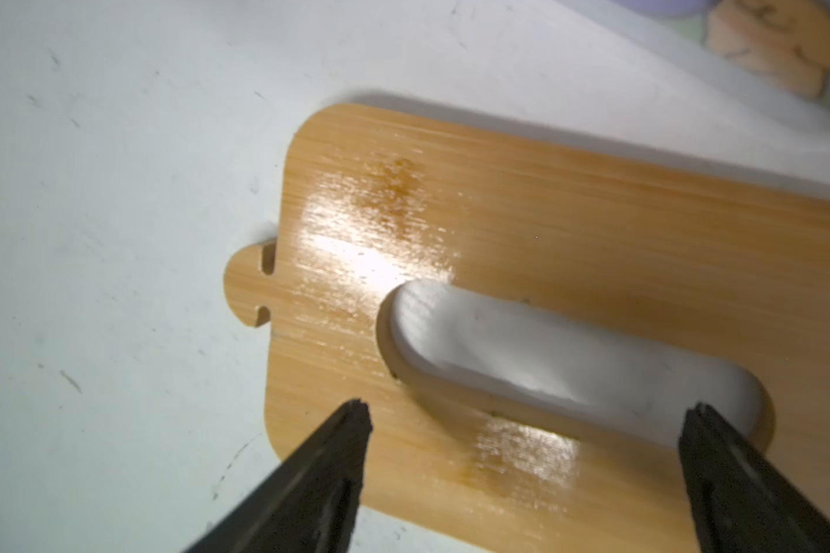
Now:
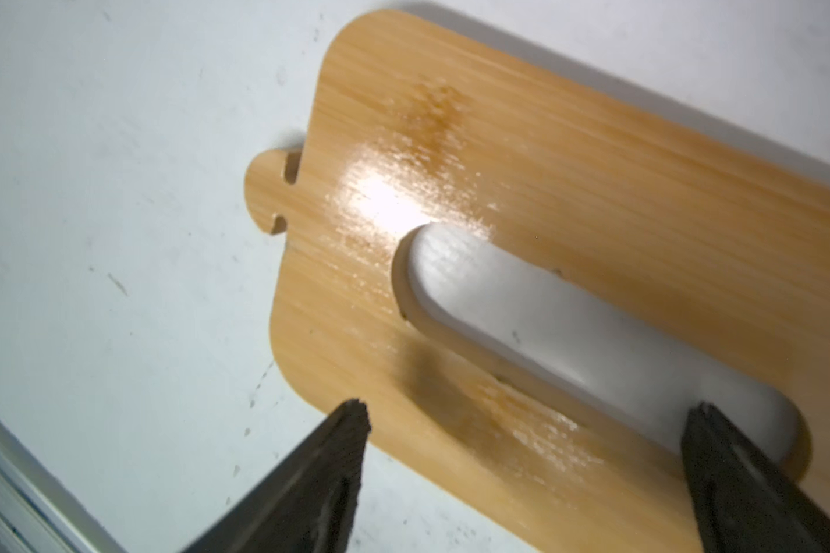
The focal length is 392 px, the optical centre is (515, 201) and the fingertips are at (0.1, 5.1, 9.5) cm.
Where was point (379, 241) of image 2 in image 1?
[360, 309]
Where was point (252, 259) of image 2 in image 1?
[220, 352]
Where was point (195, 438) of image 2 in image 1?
[151, 536]
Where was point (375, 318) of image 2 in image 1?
[367, 384]
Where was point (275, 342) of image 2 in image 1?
[271, 431]
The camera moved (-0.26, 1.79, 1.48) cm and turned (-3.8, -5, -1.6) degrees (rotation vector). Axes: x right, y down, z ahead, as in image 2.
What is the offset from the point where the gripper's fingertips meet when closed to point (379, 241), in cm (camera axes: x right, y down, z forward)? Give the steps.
Same point in image 1: (360, 309)
Lens distortion: small, but non-square pixels can throw off triangulation
Estimated depth ≈ 10.1 cm
Right of the camera = (x - centre x) × depth / focal length = (379 - 515) × 10.1 / 392 = -3.5 cm
Down from the camera = (y - centre y) × depth / focal length = (241 - 201) × 10.1 / 392 = 1.0 cm
From the fingertips = (right, down, depth) - fingertips = (-3.5, 1.0, 10.1) - (0.1, 5.1, 9.5) = (-3.6, -4.1, 0.6) cm
Is that point where the fingertips would close? no
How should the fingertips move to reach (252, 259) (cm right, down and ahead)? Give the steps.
Same point in image 1: (220, 352)
Lens distortion: small, but non-square pixels can throw off triangulation
Estimated depth ≈ 12.6 cm
Right of the camera ≈ -8.5 cm
Down from the camera ≈ 1.7 cm
From the fingertips = (right, down, depth) - fingertips = (-8.5, 1.7, 12.6) - (0.1, 5.1, 9.5) = (-8.6, -3.4, 3.1) cm
Is that point where the fingertips would close? no
